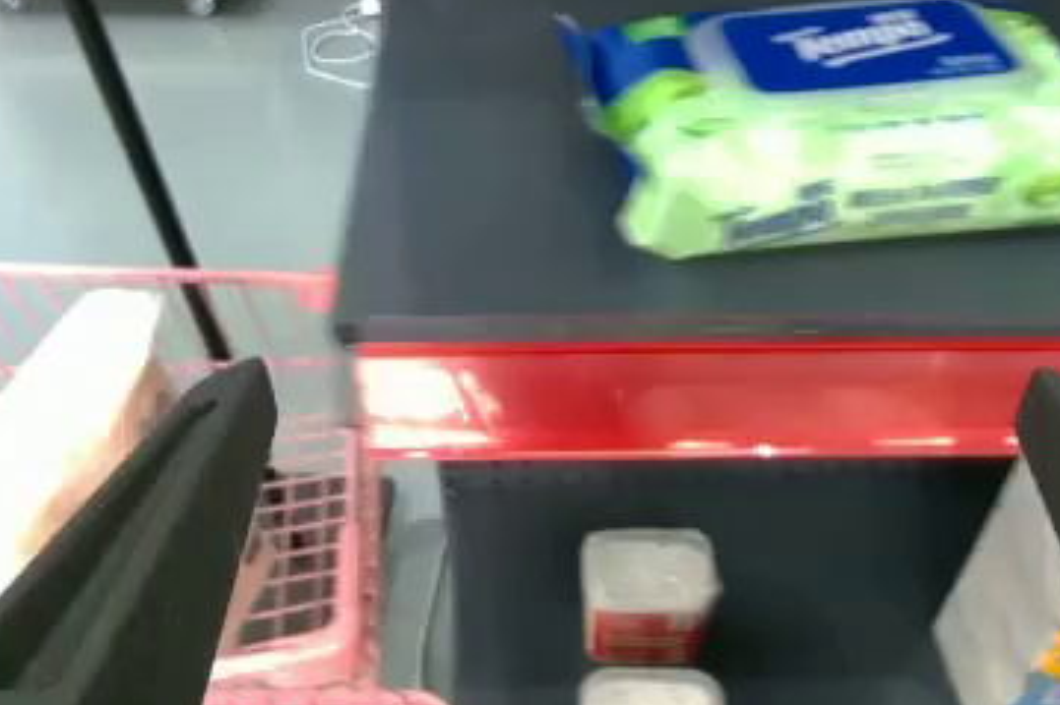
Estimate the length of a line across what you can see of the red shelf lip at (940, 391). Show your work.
Physical span ≈ 4.0 cm
Edges: (940, 339), (941, 454)
Span in pixels = √((941 − 940)² + (454 − 339)²) = 115 px
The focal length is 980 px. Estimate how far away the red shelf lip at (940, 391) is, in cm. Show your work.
Depth = focal length × physical span / span in pixels = 980 × 4.0 / 115 = 34.1 cm
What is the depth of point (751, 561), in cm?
77.5
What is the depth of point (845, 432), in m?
0.327
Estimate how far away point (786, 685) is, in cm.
70.2
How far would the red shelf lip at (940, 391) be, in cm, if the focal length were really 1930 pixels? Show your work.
Depth = focal length × physical span / span in pixels = 1930 × 4.0 / 115 = 67.1 cm
